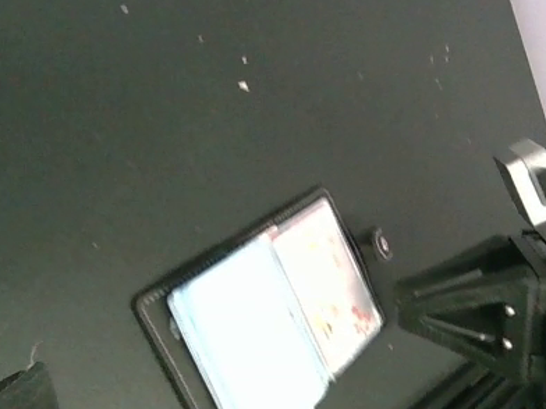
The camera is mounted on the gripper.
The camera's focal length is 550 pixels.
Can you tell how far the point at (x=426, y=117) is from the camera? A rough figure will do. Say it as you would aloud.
Forty-six centimetres
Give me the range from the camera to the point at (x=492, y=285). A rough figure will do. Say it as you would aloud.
Twenty-nine centimetres
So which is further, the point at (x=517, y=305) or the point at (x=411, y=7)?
The point at (x=411, y=7)
